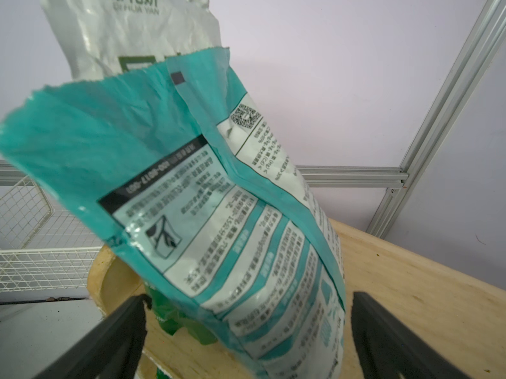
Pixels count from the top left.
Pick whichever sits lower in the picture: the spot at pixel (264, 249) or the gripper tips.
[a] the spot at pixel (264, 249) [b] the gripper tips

b

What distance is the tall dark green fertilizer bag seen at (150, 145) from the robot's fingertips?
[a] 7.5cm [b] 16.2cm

a

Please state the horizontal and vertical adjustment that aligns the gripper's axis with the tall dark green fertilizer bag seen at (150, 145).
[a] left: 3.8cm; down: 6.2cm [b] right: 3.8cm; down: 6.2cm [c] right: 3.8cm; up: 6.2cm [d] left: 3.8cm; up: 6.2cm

d

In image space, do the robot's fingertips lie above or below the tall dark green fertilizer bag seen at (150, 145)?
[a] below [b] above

a

